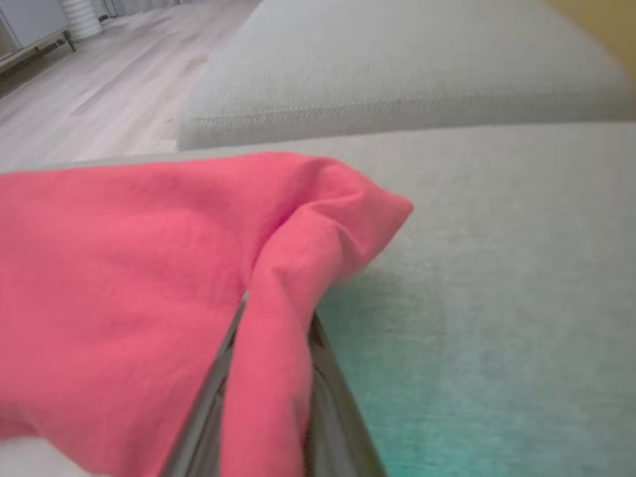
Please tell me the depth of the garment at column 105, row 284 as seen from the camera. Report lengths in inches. Approximately 4.1 inches
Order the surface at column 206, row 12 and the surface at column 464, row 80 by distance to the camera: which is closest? The surface at column 464, row 80
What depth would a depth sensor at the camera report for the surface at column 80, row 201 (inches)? Approximately 5.1 inches
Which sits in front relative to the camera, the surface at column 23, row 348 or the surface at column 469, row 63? The surface at column 23, row 348
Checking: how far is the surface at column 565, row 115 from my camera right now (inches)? Approximately 15.2 inches
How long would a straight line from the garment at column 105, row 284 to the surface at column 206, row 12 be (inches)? Approximately 119.8 inches
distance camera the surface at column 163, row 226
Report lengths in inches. Approximately 4.6 inches
